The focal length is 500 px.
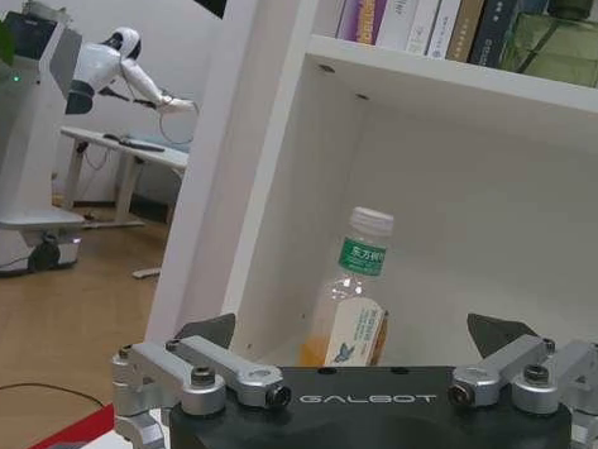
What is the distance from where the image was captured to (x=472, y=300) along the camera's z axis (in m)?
0.631

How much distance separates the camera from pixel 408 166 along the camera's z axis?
65.3 cm

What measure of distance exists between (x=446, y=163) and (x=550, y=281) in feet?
0.633

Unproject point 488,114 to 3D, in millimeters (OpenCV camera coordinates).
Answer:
(196, -114, 502)

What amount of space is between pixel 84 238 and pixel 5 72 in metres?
1.369

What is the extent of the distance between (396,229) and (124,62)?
254.2cm

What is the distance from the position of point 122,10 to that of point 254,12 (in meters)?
3.924

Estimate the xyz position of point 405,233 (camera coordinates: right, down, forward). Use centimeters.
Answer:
(14.1, 1.1, 65.9)

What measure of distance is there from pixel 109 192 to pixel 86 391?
2996 mm

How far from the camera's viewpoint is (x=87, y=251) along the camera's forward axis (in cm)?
323.6

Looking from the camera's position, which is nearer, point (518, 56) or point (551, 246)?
point (518, 56)

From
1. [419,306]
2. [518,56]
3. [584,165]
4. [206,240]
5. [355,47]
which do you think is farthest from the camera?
[206,240]

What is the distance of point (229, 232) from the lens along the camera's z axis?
0.770 metres

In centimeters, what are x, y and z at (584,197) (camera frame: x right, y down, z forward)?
(34.3, -3.2, 57.7)

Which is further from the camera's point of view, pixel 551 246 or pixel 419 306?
pixel 419 306

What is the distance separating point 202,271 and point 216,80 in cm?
29.4

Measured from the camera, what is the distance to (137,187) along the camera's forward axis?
4.673 m

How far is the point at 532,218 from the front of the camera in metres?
0.600

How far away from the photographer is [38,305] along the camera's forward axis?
2305 mm

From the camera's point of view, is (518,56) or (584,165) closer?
(518,56)

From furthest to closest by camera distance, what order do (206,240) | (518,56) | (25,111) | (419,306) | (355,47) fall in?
1. (25,111)
2. (206,240)
3. (419,306)
4. (518,56)
5. (355,47)

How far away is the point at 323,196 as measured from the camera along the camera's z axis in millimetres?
610

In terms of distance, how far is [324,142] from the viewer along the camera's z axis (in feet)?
1.837
